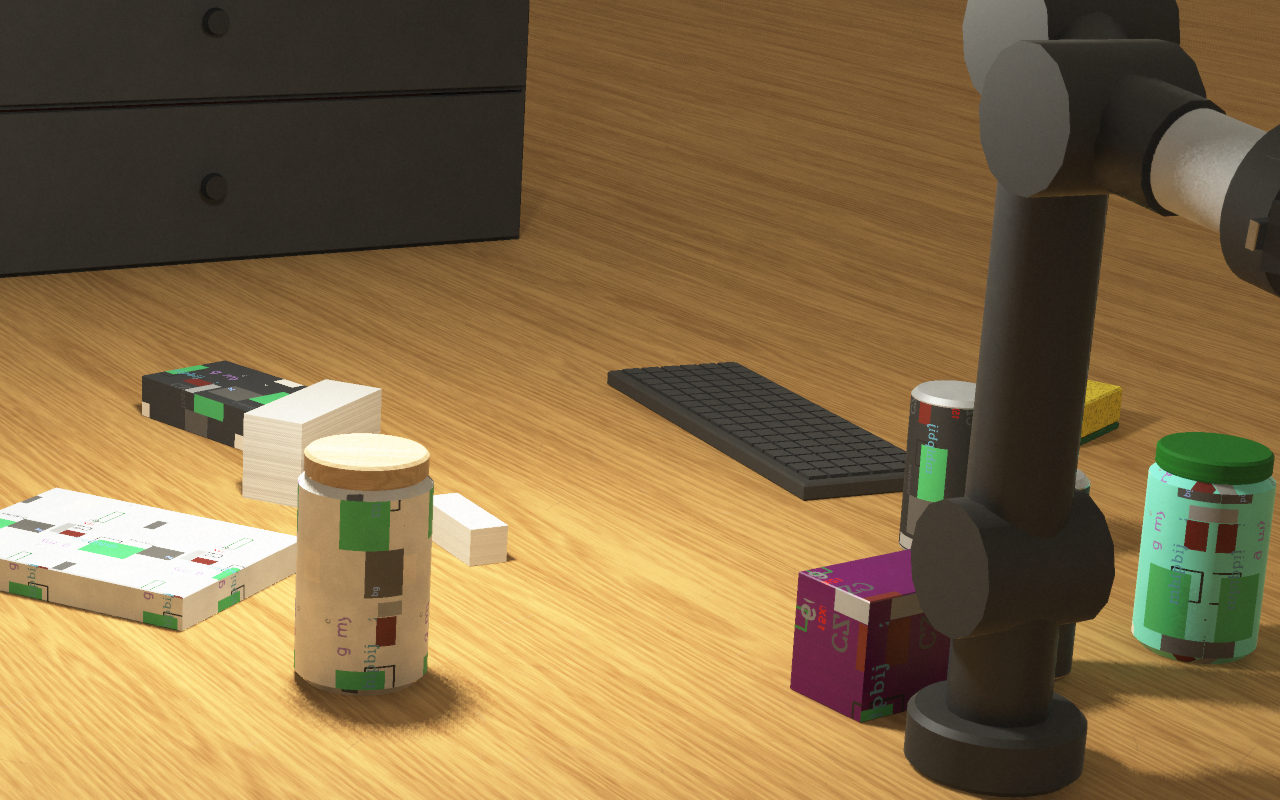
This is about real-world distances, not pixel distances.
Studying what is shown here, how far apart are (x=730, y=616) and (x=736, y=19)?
343.7 centimetres

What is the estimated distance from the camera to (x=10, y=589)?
1.735m

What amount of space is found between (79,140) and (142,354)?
0.355m

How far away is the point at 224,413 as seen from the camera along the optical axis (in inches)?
82.31

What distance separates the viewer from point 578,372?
2.383 meters

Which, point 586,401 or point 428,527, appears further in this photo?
point 586,401

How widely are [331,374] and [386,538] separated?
2.551 ft

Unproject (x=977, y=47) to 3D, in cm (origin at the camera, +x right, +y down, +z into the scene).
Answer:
(18.3, -19.1, 143.4)

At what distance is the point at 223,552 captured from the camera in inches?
69.61

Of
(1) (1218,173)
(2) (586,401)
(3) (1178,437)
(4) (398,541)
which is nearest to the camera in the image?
(1) (1218,173)

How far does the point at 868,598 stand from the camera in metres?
1.583

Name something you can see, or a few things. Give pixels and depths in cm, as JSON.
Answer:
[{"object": "box", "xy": [135, 558], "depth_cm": 174.6}]

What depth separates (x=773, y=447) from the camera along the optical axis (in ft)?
6.942

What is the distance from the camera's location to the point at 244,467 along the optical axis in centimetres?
196.0

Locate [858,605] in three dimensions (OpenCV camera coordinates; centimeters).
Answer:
(13.1, 12.3, 158.5)

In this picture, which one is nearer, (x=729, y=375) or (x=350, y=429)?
(x=350, y=429)

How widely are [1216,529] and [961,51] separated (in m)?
3.189

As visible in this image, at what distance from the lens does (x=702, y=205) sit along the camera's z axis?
3.202m
